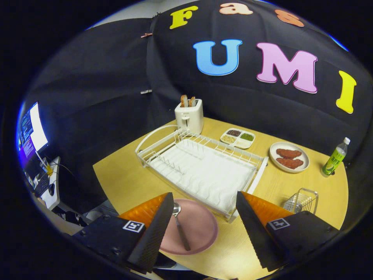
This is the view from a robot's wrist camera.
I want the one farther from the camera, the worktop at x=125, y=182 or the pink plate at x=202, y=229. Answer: worktop
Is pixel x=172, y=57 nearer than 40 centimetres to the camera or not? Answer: no
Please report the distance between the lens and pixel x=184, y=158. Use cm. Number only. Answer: 48.9
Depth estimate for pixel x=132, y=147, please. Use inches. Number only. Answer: 24.2
